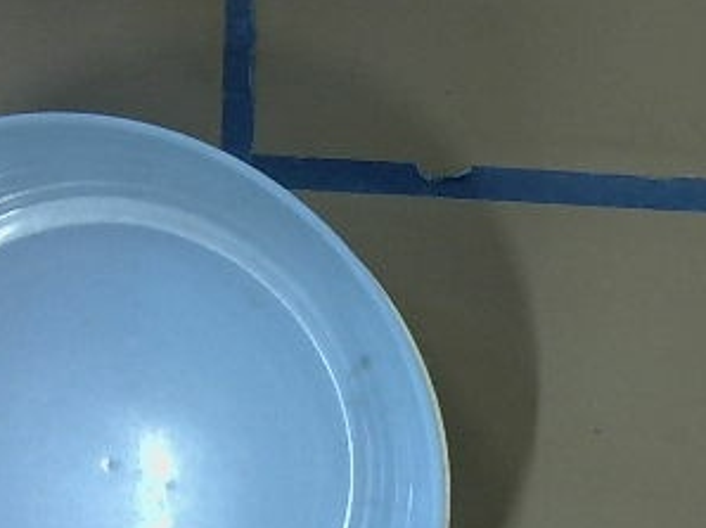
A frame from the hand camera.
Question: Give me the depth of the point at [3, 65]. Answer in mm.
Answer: Approximately 357 millimeters.

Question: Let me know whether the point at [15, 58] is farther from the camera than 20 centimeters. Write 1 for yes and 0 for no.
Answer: 1

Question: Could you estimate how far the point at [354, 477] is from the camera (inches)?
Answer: Close to 12.8 inches.

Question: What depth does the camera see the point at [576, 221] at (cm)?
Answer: Estimated at 32.4 centimeters.

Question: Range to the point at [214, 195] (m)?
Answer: About 0.315 meters.

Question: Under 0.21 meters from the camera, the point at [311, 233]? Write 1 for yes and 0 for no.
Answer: 0

